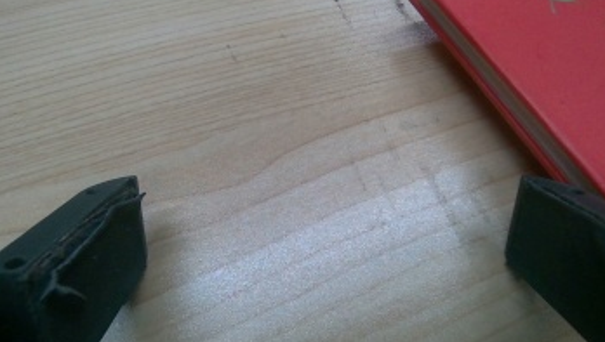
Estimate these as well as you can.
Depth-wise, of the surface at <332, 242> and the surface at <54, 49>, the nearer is the surface at <332, 242>.
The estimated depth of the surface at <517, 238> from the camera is 0.084 meters.
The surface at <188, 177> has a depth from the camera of 0.106 meters.
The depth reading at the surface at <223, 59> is 0.125 meters.
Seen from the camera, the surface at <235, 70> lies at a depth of 0.123 meters.
